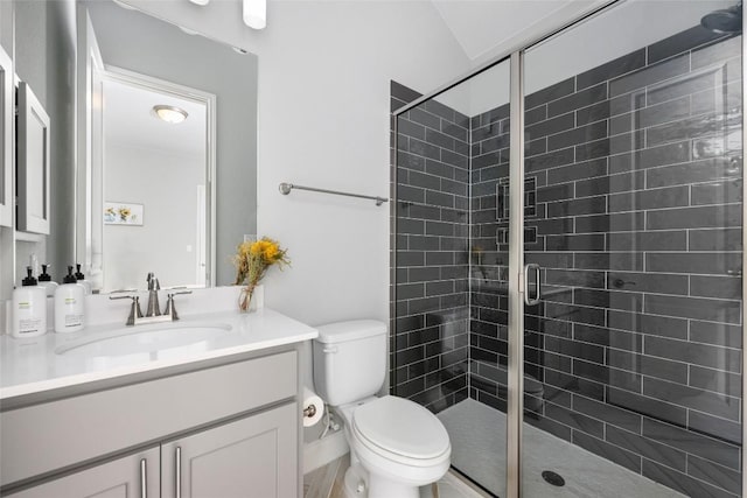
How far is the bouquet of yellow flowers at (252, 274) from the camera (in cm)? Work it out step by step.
Opposite edges: (287, 250), (238, 305)
Actual size ≈ 31.4 cm
Apparent size = √((287 - 238)² + (305 - 250)²) = 74 px
Focal length ≈ 330 px
Depth = focal length × actual size / apparent size = 330 × 31.4 / 74 = 140.0 cm
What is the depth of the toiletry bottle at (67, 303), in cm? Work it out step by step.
Opposite edges: (69, 266), (69, 332)
Actual size ≈ 20.8 cm
Apparent size = 332 - 266 = 66 px
Depth = focal length × actual size / apparent size = 330 × 20.8 / 66 = 104.0 cm
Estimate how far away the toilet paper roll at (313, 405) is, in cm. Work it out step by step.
Opposite edges: (307, 388), (306, 427)
Actual size ≈ 15.1 cm
Apparent size = √((307 - 306)² + (427 - 388)²) = 39 px
Depth = focal length × actual size / apparent size = 330 × 15.1 / 39 = 127.8 cm
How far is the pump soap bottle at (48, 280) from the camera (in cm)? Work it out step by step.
Opposite edges: (41, 265), (54, 294)
Actual size ≈ 10.0 cm
Apparent size = √((54 - 41)² + (294 - 265)²) = 32 px
Depth = focal length × actual size / apparent size = 330 × 10.0 / 32 = 103.1 cm
